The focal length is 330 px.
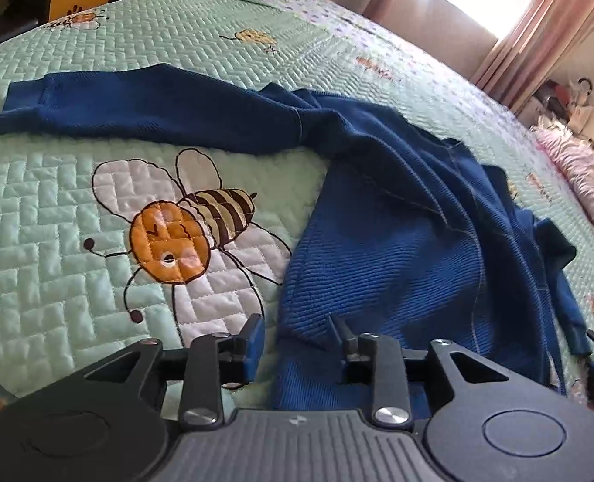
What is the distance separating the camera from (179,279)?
19.7 centimetres

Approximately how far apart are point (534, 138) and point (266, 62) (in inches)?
65.28

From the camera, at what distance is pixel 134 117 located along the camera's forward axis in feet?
0.86

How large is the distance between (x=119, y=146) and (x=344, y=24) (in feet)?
3.62

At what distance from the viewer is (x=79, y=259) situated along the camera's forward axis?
0.17m

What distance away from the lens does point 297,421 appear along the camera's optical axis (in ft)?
0.20

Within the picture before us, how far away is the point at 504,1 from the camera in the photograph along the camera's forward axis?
159.5 cm

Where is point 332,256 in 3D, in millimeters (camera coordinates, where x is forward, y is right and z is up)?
(244, 27, -12)

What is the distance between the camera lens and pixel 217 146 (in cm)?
28.9

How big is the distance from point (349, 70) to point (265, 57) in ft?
0.66

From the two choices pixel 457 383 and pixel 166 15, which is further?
pixel 166 15

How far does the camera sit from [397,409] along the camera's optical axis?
63 mm

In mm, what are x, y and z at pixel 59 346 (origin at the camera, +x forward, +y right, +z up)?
(138, -132, -58)

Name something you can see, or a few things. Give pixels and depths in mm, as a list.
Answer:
- quilt (32,227): 169 mm
- sweater (402,240): 271 mm
- bee (189,235): 221 mm

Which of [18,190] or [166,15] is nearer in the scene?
[18,190]

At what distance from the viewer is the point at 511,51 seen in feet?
5.78

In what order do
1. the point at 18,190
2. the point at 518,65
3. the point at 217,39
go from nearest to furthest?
1. the point at 18,190
2. the point at 217,39
3. the point at 518,65

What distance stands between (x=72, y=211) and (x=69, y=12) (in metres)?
1.31
